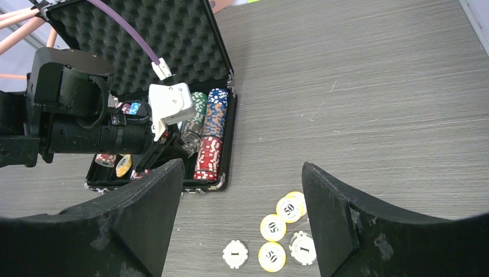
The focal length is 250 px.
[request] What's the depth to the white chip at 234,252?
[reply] About 37.4 centimetres.
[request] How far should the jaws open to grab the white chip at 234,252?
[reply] About 3.7 centimetres.
